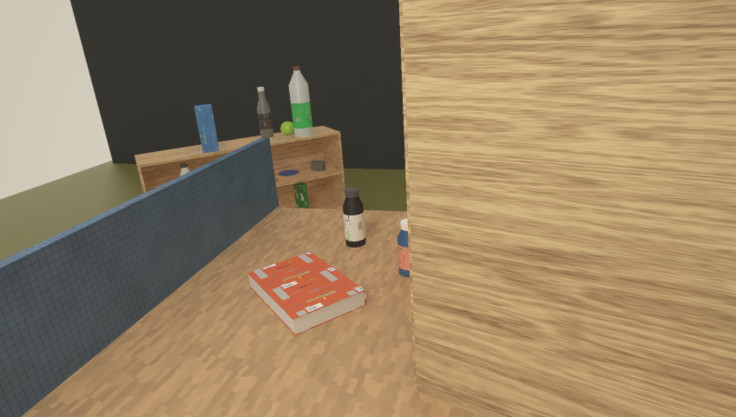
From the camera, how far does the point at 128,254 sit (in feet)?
2.533

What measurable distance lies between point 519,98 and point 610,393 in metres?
0.297

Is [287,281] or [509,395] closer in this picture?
[509,395]

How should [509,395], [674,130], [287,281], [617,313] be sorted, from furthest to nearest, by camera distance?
[287,281]
[509,395]
[617,313]
[674,130]

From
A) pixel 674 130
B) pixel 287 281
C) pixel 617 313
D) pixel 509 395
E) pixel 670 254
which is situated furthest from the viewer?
pixel 287 281

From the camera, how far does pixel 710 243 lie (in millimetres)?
365

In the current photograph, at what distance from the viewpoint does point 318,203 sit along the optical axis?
8.075 feet

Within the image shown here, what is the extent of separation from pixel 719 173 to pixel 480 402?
348 millimetres

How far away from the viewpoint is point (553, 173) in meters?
0.415

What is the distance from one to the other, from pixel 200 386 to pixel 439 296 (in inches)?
14.02

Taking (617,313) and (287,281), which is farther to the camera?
(287,281)

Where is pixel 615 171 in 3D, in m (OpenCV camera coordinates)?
(0.204, -0.030, 0.386)

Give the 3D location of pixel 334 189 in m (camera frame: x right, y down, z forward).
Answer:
(-0.174, -0.097, 2.433)

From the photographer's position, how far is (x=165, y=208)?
856 millimetres

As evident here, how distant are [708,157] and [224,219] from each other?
904 mm

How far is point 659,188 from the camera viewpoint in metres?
0.372

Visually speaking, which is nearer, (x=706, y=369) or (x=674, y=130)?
(x=674, y=130)

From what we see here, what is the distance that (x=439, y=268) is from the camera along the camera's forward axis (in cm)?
51.7

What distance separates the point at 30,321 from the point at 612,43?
2.400 ft

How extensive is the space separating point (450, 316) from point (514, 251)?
119mm

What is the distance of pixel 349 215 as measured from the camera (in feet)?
3.253

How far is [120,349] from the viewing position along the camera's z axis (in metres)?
0.725

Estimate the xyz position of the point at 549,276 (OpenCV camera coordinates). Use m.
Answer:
(0.174, 0.065, 0.448)
